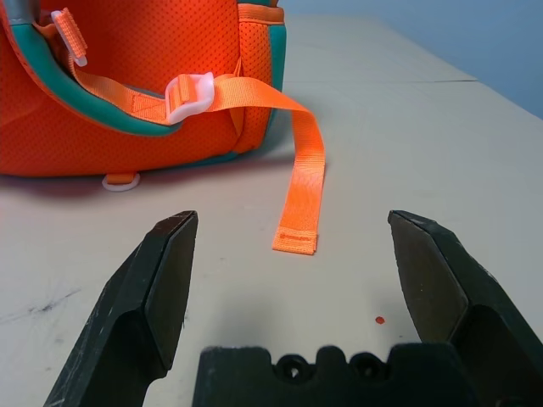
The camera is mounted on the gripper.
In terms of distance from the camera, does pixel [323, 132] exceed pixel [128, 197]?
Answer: Yes.
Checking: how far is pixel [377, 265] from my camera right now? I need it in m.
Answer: 0.195
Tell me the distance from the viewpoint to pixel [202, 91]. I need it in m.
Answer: 0.229
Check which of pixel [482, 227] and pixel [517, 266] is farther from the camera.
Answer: pixel [482, 227]
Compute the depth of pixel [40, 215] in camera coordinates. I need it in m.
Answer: 0.233
